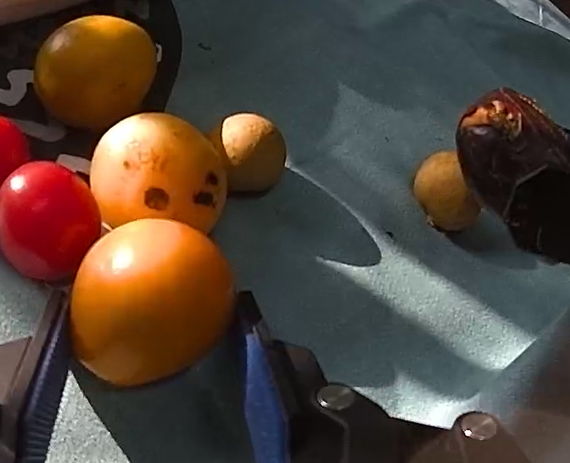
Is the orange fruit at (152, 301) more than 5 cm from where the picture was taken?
Yep
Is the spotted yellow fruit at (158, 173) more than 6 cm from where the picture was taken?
Yep
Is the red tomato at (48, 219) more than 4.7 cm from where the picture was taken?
Yep
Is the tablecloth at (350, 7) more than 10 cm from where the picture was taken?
Yep
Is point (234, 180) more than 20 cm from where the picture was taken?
Nope
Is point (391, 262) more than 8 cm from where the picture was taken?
Yep
